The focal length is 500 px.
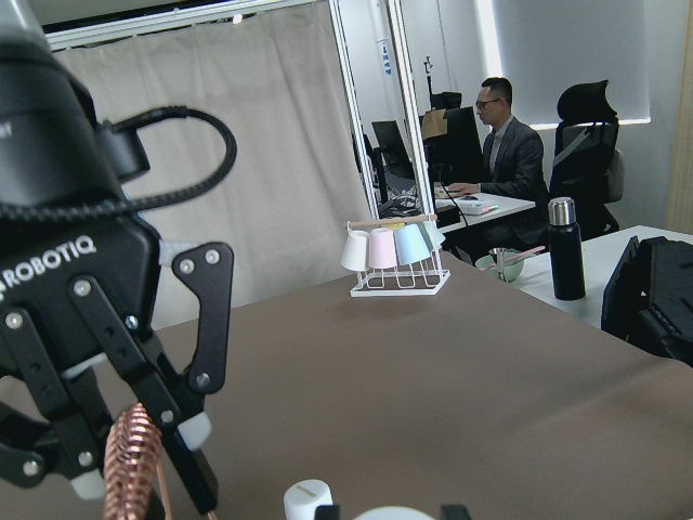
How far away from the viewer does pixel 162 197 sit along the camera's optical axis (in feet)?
0.681

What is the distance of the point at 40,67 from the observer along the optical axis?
0.190 meters

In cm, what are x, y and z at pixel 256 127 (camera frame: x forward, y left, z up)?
(189.5, 34.7, 49.6)

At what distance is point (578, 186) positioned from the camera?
2.658m

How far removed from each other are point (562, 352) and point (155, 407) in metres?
0.755

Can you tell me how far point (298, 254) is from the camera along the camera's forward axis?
2.021 metres

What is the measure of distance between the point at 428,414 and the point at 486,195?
78.24 inches

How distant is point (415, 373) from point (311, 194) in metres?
1.232

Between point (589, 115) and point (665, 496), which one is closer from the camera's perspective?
point (665, 496)

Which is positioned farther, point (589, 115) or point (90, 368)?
point (589, 115)

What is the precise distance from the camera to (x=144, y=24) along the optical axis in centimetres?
163.2

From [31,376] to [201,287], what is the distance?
0.070 m

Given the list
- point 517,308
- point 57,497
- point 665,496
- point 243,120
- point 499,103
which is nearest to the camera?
point 665,496

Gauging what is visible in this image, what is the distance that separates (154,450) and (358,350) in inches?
31.49

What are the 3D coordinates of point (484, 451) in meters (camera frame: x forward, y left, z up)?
(0.639, -0.174, -0.246)

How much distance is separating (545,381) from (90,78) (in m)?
1.659

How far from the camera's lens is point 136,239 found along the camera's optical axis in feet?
0.652

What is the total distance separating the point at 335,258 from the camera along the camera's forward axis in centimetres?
205.3

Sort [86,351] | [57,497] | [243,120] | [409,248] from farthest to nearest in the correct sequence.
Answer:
[243,120] → [409,248] → [57,497] → [86,351]

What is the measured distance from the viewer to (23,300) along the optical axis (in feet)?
0.626

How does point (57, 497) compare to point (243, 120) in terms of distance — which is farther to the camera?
point (243, 120)

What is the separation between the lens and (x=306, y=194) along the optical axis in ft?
6.470

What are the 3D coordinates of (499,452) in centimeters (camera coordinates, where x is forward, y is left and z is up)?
(63.0, -19.1, -24.4)
